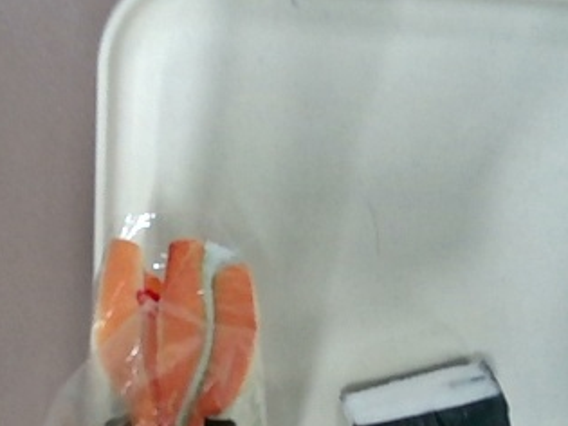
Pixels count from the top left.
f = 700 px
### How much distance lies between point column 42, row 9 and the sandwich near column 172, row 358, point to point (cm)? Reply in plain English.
About 12.3 centimetres apart.

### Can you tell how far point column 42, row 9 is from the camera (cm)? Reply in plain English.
The camera is 21.1 centimetres from point column 42, row 9.

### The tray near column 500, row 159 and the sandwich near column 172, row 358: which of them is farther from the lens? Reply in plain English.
the tray

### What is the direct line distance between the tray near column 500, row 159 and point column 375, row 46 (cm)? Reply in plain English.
roughly 5.7 centimetres

